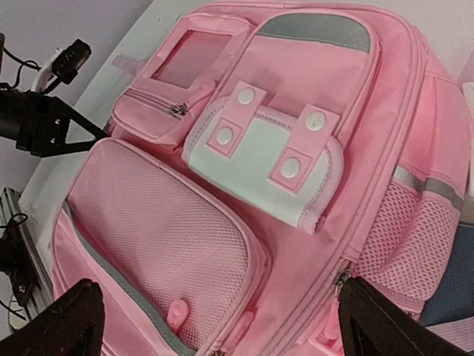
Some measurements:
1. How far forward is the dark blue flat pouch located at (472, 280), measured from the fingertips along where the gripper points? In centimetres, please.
4.0 cm
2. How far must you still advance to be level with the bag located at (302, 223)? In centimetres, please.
6.8 cm
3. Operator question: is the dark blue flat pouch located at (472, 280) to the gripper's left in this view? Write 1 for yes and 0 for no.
0
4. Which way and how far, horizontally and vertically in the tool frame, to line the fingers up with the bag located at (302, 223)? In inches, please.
1.7 in right, 1.1 in down
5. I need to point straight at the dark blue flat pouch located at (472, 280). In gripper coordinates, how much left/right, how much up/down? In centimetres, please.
19.0 cm right, 8.3 cm down
